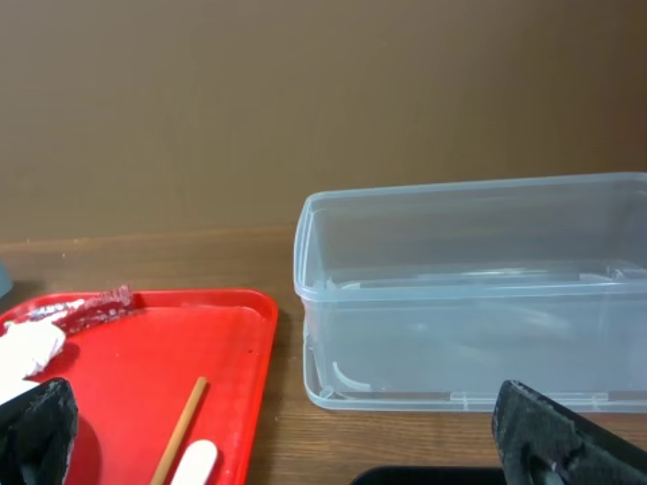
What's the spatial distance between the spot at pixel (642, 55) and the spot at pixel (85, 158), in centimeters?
69.8
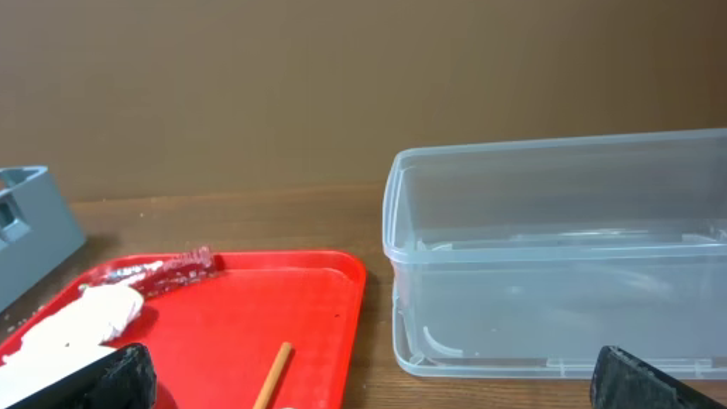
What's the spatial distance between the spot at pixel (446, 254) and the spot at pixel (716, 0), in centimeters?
45.0
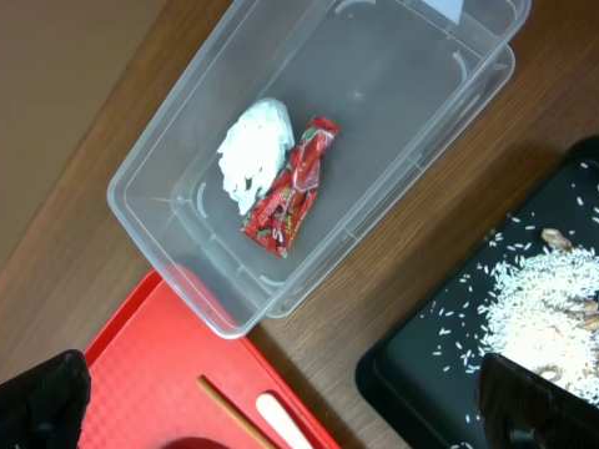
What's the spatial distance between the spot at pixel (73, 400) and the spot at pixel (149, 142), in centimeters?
29.7
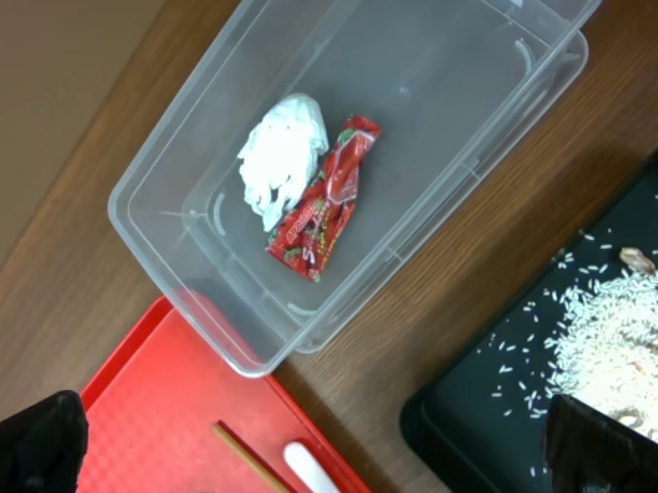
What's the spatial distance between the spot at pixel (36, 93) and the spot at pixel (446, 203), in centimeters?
39.3
